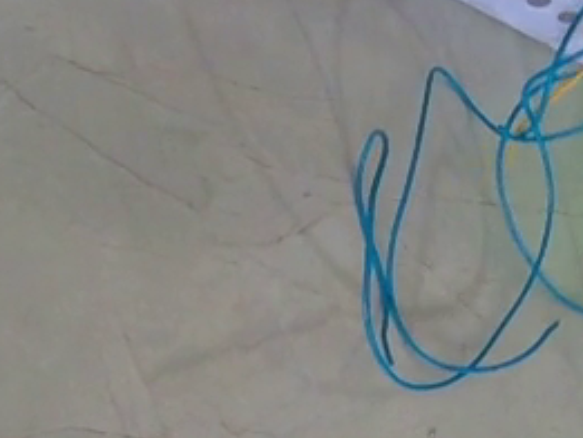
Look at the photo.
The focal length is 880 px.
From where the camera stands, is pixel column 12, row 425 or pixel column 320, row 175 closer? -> Pixel column 12, row 425
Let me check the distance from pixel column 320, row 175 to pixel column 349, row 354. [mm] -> 56mm
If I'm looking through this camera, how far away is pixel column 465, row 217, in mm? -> 302mm
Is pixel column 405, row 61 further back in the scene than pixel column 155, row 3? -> Yes
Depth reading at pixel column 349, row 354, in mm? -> 266mm
